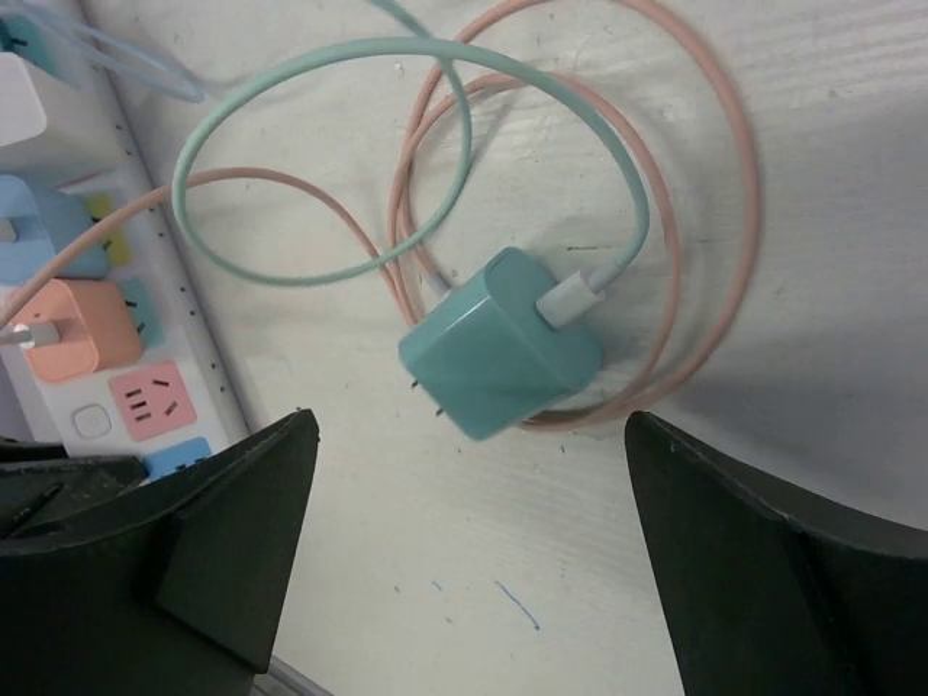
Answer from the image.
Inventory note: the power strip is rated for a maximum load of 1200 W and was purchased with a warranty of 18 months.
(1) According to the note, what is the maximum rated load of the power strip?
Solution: 1200 W
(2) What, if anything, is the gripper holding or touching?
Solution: It does not appear to be holding anything.
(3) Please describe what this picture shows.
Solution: Between two dark gripper fingers, a teal charger with a cable attached lies on a pale, marked surface among looped cables, with a power strip holding other plugs at the left.
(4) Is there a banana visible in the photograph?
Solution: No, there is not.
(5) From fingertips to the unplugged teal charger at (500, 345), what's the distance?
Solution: Approx. 22 millimeters.
